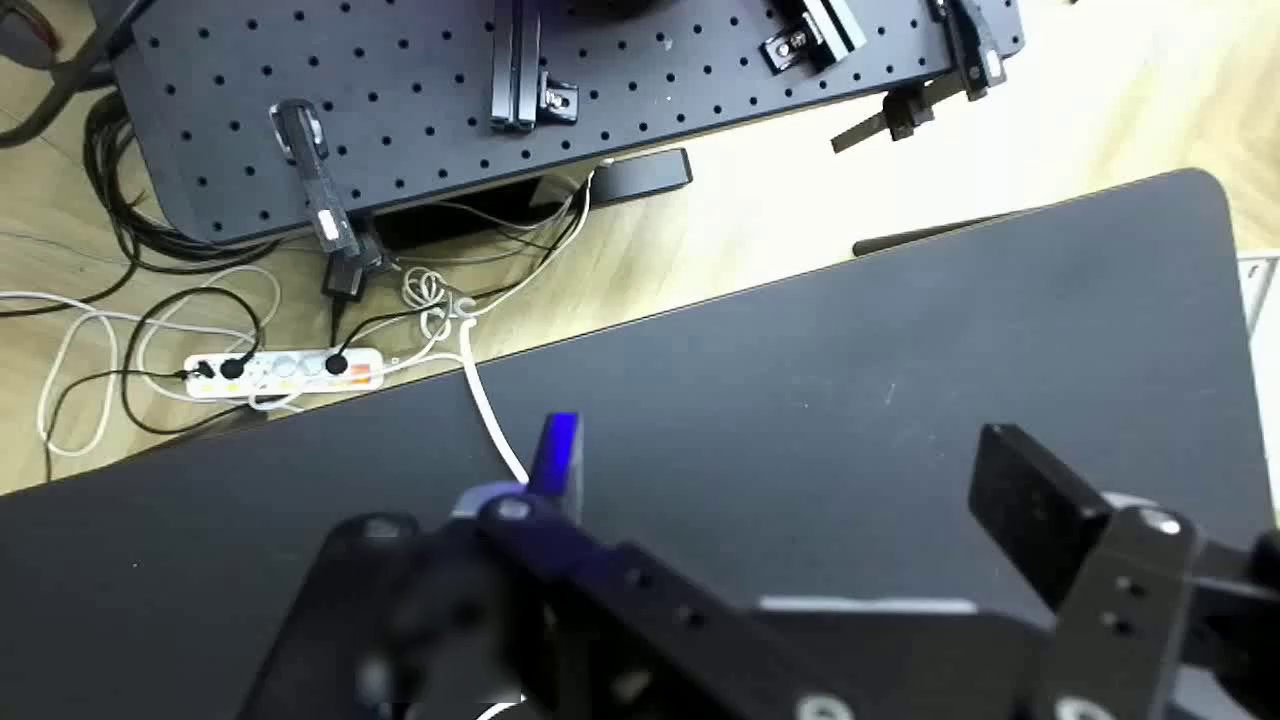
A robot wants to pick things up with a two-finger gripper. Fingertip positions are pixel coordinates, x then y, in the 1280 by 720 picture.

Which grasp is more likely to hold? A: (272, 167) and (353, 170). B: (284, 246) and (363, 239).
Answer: A

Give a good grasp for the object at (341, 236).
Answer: [[286, 182], [343, 167]]

